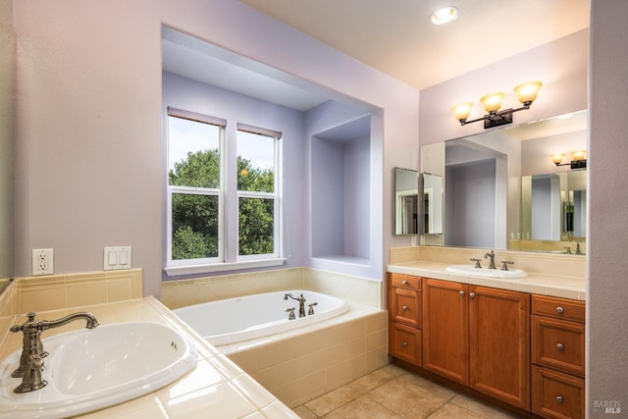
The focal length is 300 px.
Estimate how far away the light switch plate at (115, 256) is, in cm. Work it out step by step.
Opposite edges: (103, 258), (131, 258)
True size ≈ 13.7 cm
Apparent size = 131 − 103 = 28 px
Distance from the camera = focal length × true size ÷ apparent size = 300 × 13.7 ÷ 28 = 146.8 cm
